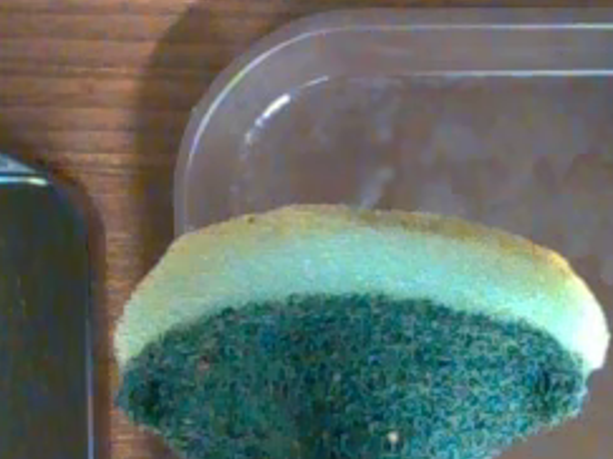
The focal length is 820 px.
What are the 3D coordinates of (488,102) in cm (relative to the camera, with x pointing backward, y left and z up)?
(-22.4, -5.0, 3.5)

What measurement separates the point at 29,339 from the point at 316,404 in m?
0.17

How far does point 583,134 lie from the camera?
0.22 meters

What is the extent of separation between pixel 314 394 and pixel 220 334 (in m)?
0.01

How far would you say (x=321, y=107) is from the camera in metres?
0.23

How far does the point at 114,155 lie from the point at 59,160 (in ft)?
0.05

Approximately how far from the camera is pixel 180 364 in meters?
0.09

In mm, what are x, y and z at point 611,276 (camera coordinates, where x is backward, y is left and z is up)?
(-227, -87, -13)

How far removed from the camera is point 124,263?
23.2 centimetres

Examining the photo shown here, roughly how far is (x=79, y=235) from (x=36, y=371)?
1.59 inches

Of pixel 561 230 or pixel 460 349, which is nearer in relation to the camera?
pixel 460 349

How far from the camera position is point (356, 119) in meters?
0.23

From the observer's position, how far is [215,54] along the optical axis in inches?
8.95

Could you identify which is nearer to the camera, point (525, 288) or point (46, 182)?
point (525, 288)

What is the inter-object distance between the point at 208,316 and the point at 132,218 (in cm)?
14.8

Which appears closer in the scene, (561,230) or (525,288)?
(525,288)

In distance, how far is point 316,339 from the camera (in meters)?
0.09

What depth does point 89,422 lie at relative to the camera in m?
0.23

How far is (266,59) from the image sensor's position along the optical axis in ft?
0.71

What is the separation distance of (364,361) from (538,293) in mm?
21

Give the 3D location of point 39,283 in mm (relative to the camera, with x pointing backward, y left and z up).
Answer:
(-231, 73, -15)
